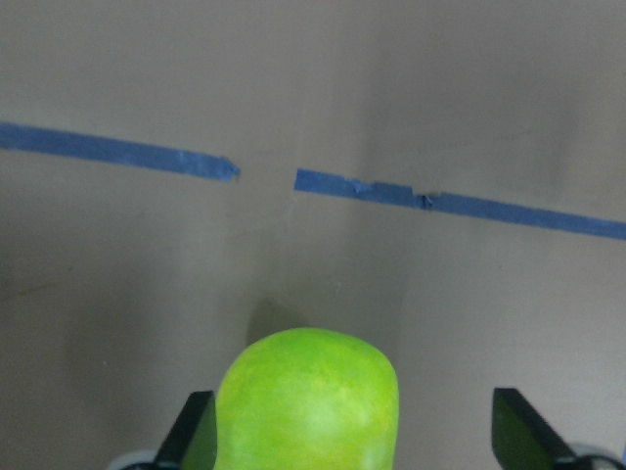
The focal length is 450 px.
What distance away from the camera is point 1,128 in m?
0.177

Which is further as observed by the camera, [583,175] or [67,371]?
[583,175]

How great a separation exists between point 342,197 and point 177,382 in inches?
4.59

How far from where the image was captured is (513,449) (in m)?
0.129

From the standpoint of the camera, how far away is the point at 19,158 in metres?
0.180

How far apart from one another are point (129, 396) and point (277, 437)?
8.5cm

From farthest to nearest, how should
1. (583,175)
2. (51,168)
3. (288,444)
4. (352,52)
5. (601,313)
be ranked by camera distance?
(601,313) → (583,175) → (352,52) → (51,168) → (288,444)

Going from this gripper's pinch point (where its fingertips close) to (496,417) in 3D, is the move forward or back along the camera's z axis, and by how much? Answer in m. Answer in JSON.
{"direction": "back", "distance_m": 0.019}

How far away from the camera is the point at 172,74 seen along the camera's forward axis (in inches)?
7.42

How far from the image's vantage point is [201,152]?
0.645 feet

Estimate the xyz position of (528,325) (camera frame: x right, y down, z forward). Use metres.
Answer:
(0.120, 0.050, 0.256)

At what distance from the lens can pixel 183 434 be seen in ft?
0.392

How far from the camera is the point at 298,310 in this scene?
221 mm

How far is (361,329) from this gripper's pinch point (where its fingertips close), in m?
0.072

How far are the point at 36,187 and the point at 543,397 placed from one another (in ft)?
0.939

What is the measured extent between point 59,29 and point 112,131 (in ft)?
0.138

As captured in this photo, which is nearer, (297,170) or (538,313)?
(297,170)

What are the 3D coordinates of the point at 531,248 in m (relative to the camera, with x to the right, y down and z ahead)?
(0.118, 0.006, 0.248)

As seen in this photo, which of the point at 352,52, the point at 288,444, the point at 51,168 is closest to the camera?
the point at 288,444

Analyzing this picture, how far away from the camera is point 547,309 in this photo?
25.8 centimetres

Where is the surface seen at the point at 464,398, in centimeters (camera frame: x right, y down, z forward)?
(8.3, 9.0, 25.4)

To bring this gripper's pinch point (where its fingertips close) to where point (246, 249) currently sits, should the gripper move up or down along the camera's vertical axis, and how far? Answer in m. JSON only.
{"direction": "up", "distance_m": 0.052}

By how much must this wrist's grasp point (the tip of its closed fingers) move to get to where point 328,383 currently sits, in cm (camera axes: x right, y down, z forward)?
(-0.8, -0.3, 0.8)

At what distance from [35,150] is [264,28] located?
10.6 centimetres

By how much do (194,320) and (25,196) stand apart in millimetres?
86

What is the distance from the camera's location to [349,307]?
22.7 cm

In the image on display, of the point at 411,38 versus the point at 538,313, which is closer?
the point at 411,38
